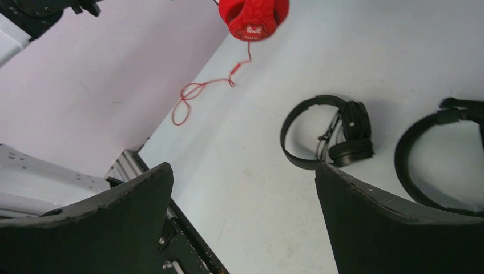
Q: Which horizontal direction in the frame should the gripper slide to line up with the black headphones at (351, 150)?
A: right
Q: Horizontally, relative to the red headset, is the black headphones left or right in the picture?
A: right
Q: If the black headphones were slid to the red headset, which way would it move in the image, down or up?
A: up
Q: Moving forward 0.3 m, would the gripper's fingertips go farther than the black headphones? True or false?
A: True
